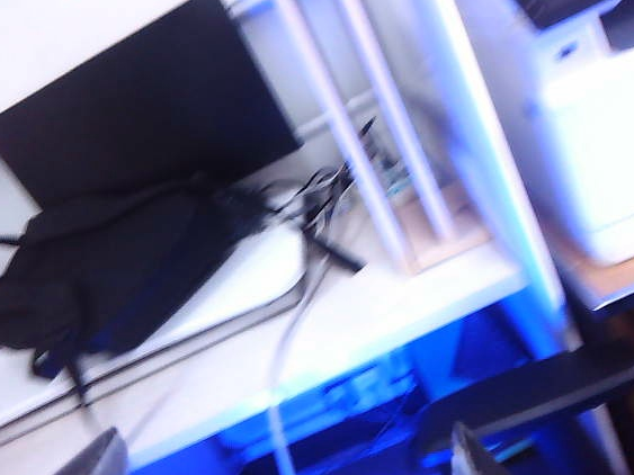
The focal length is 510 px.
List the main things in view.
Monitor, black bag, cables, desk, upright posts, white appliance, dark armrest
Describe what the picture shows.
A blurry, tilted view of a light-coloured desk with a dark monitor, a black bag and tangled cables on it, a white appliance to the right, and blue-lit space underneath.
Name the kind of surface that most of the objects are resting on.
A light-coloured desk
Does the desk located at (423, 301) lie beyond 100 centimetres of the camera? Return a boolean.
False
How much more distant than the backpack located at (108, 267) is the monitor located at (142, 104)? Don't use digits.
Eighteen centimetres.
